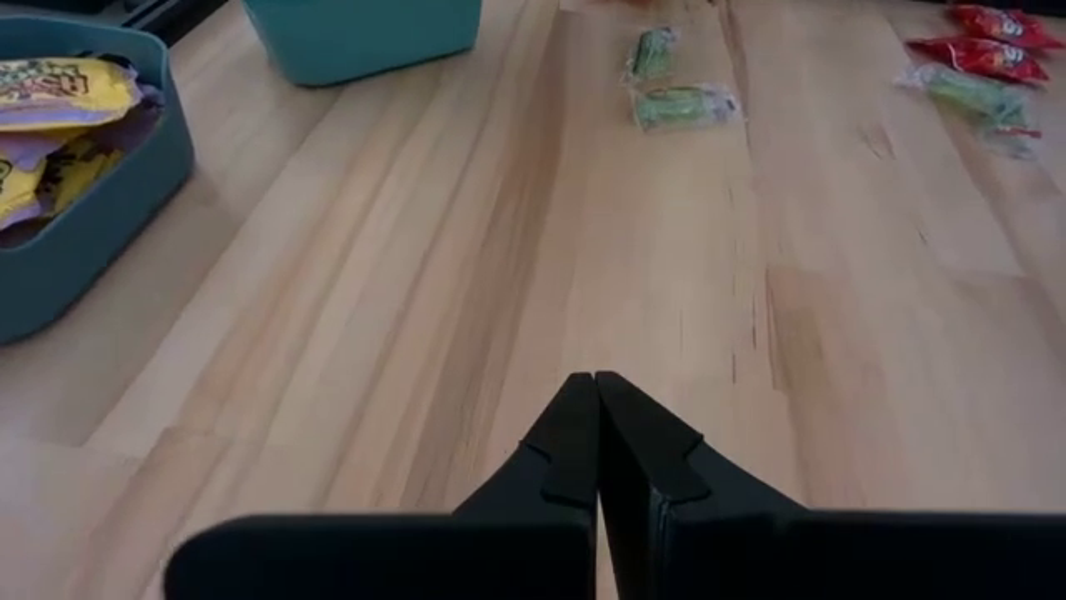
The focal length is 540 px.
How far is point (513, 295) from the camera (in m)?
0.243
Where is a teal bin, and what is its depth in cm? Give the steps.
Pixel: (360, 34)
Edges: (264, 43), (473, 43)
Span in pixels = 473 − 264 = 209 px
True span ≈ 13.4 cm
Depth = focal length × true span ÷ span in pixels = 540 × 13.4 ÷ 209 = 34.6 cm
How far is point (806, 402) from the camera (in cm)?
21.7
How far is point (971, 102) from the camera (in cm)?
36.3
